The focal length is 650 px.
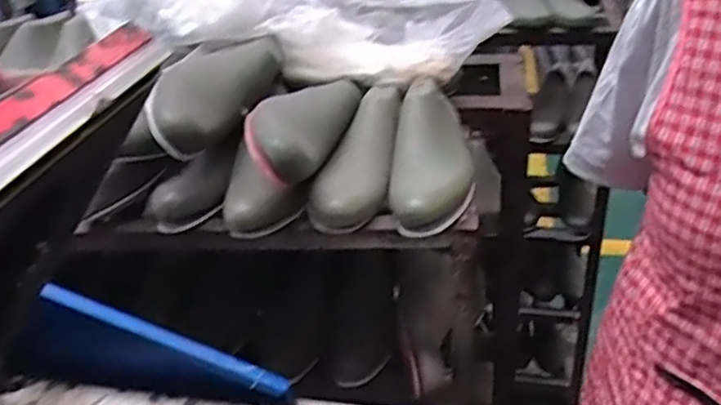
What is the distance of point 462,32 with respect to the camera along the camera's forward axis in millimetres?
845

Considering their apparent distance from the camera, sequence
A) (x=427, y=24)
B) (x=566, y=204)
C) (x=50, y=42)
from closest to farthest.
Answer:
1. (x=427, y=24)
2. (x=50, y=42)
3. (x=566, y=204)

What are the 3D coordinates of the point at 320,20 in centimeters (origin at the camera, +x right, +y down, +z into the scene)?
(-5.0, -22.3, 79.6)

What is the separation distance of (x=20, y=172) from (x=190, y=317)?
61.5cm

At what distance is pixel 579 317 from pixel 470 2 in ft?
3.168

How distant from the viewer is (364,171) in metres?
0.710

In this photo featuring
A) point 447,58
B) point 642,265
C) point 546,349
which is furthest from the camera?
point 546,349

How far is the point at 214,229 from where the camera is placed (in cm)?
71.1

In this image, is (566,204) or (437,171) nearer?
(437,171)

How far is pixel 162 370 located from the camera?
0.783 m

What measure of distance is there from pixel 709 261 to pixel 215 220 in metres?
0.487

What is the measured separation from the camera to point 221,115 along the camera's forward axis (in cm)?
71.4

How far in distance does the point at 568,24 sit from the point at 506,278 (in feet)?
1.984

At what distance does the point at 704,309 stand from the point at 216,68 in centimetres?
54.6

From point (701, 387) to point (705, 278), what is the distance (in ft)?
0.374

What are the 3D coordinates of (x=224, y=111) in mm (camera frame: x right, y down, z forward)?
(-150, -101, 718)

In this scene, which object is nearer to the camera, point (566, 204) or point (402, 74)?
point (402, 74)

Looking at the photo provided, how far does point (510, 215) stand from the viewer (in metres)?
1.009

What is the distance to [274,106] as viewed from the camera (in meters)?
0.716

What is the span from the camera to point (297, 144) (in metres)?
0.666

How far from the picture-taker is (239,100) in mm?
739

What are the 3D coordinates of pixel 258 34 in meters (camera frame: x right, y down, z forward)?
(-0.128, -0.212, 0.819)

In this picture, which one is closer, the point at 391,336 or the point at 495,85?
the point at 391,336
